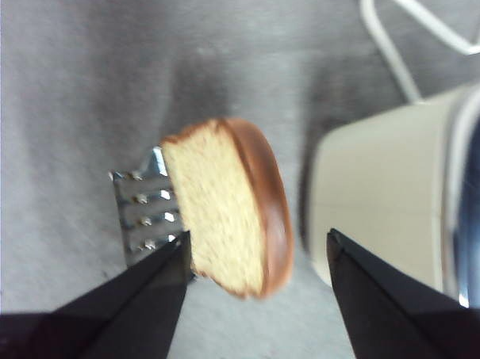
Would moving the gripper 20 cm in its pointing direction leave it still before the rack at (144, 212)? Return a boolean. false
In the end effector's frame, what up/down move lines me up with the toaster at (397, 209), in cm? down by 2.3 cm
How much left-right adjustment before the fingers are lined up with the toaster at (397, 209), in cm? right by 7.7 cm
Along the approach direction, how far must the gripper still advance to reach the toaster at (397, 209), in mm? 79 mm
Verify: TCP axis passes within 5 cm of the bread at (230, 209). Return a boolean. true
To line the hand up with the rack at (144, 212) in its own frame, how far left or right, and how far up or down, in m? left by 0.097 m; down by 0.067 m
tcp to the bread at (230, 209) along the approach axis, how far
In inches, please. 2.8 in
